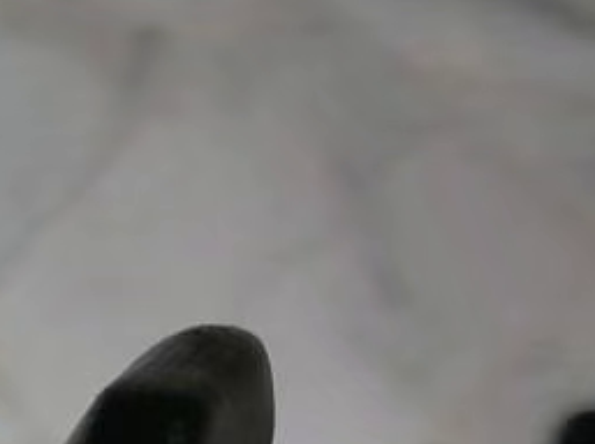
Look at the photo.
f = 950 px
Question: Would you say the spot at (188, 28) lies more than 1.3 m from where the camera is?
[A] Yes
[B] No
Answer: [B]

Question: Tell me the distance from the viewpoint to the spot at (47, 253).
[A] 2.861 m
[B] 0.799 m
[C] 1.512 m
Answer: [B]

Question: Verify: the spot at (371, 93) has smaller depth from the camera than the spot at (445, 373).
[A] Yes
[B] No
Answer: [B]

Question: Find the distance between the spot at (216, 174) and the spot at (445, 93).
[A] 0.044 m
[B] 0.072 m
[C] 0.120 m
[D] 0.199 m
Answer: [D]

